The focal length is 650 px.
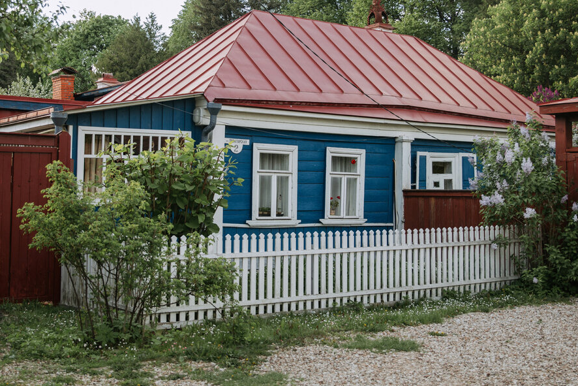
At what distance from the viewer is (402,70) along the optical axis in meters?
16.0

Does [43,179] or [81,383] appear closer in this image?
[81,383]

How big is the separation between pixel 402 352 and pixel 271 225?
17.2 feet

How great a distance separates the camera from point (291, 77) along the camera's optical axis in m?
13.2

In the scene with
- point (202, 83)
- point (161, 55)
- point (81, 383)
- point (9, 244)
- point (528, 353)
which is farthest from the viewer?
point (161, 55)

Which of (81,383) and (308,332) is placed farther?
(308,332)

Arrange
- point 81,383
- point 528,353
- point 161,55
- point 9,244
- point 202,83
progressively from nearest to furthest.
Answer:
1. point 81,383
2. point 528,353
3. point 9,244
4. point 202,83
5. point 161,55

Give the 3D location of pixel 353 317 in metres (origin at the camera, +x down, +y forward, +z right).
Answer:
(1.73, 9.09, 0.91)

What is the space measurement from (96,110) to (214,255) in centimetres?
325

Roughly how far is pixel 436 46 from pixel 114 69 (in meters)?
21.8

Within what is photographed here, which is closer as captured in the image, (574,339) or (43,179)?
(574,339)

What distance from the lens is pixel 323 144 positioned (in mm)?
12891

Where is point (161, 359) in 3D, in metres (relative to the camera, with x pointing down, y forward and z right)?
(1.70, 6.68, -1.30)

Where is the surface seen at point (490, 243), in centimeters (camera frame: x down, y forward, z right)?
(89, 1136, 355)

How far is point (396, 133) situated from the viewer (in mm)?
13746

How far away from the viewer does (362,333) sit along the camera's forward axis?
26.9 ft

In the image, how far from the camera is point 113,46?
4571 cm

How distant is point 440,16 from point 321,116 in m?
30.0

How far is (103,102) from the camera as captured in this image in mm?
14693

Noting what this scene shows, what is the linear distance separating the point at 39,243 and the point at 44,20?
3.83 metres

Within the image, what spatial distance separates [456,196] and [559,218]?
239cm

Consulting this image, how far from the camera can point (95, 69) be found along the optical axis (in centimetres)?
4883

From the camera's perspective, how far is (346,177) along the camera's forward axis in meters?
13.2
